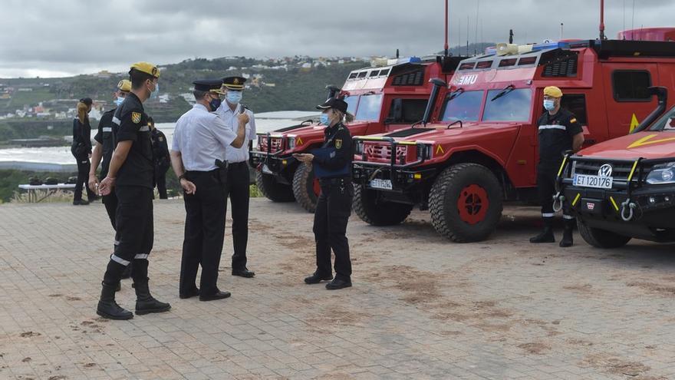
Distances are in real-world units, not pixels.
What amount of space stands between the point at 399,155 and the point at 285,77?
26541 mm

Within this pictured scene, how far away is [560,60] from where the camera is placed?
37.5 ft

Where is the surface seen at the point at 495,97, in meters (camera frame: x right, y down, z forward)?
(2.01, -1.17, 11.62)

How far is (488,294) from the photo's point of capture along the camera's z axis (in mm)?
7785

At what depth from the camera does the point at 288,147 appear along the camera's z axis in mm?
14133

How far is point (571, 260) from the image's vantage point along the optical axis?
941cm

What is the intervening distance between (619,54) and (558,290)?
4.76 metres

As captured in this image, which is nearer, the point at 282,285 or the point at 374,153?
the point at 282,285

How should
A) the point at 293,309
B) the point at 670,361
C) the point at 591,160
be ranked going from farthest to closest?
the point at 591,160 > the point at 293,309 > the point at 670,361

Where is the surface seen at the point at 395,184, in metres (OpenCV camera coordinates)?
(0.69, -0.06, 10.91)

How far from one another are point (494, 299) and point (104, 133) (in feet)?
12.8

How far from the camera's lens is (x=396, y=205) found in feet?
40.8

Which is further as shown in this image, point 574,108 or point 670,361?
point 574,108

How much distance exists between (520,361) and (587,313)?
1526mm

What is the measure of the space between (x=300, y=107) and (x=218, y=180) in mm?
19917

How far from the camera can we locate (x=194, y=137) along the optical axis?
7414 millimetres

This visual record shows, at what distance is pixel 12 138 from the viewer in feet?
143

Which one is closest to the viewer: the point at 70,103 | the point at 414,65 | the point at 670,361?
the point at 670,361

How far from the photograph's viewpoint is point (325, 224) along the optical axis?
8.24 meters

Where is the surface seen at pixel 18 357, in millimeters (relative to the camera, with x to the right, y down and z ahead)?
(-2047, 1071, 5832)

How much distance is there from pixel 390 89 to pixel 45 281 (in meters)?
7.33

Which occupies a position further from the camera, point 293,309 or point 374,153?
point 374,153

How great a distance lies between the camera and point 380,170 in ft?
36.6
